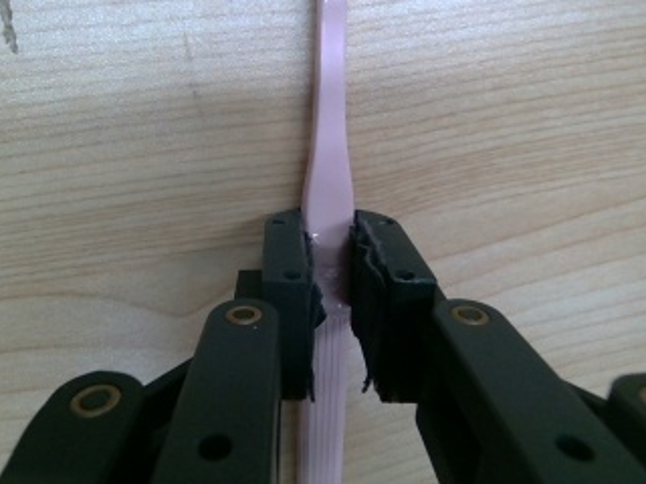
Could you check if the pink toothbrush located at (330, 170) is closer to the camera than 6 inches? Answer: yep
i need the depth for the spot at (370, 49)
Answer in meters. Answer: 0.100 meters
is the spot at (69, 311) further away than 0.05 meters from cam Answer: yep
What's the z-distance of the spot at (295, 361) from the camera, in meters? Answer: 0.079 meters
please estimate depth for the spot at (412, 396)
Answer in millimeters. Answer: 85 millimeters
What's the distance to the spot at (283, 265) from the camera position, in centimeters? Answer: 7.8 centimeters
